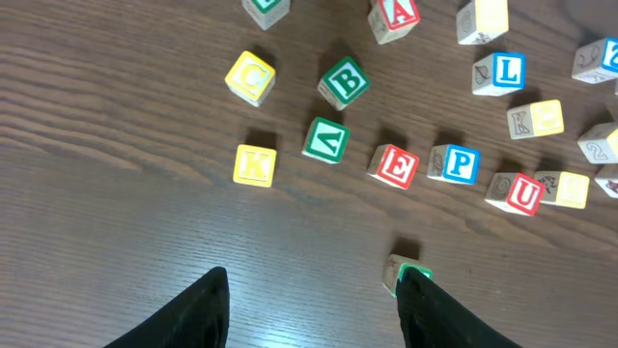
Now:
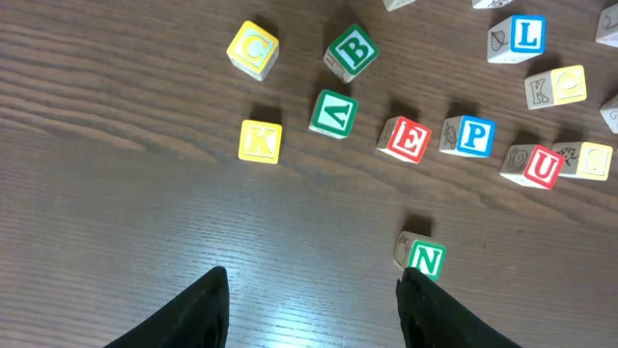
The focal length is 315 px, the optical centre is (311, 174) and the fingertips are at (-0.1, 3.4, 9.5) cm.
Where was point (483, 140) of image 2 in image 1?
[468, 168]
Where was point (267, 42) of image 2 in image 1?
[264, 71]
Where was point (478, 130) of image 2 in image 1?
[463, 159]
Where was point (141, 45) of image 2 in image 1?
[143, 71]
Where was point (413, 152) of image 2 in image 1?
[402, 178]
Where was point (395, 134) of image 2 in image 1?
[385, 161]
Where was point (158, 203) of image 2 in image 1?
[152, 223]
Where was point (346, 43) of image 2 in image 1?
[339, 73]
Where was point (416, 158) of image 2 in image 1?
[405, 184]
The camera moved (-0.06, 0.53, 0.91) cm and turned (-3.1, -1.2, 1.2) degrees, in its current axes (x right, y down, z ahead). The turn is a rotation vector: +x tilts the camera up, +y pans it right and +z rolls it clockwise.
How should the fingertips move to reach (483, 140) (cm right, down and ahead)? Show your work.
Match in image 1: (468, 168)
Lens distortion: small
Without the rotation = (468, 168) rotated by (3.1, 1.2, -1.2) degrees = (476, 147)
Parallax in x = 476 - 483 = -7 px, too small to triangulate
Estimated depth ~ 25.7 cm
Right of the camera ~ 14.2 cm
Down from the camera ~ -2.8 cm
From the fingertips = (right, down, depth) - fingertips = (14.2, -2.8, 25.7) - (-0.1, 3.4, 9.5) = (14.3, -6.2, 16.2) cm
Would the fingertips close on that exact spot? no
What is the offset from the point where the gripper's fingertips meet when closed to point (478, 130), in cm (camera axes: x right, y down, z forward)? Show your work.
Match in image 1: (463, 159)
Lens distortion: small
Without the rotation = (463, 159) rotated by (3.1, 1.2, -1.2) degrees = (471, 138)
Parallax in y = 138 - 130 = 8 px, too small to triangulate
Estimated depth ~ 25.6 cm
Right of the camera = (x - centre x) * depth / focal length = (478 - 311) * 25.6 / 315 = 13.6 cm
Down from the camera = (y - centre y) * depth / focal length = (130 - 174) * 25.6 / 315 = -3.6 cm
From the fingertips = (right, down, depth) - fingertips = (13.6, -3.6, 25.6) - (-0.1, 3.4, 9.5) = (13.7, -7.0, 16.1) cm
Would the fingertips close on that exact spot? no
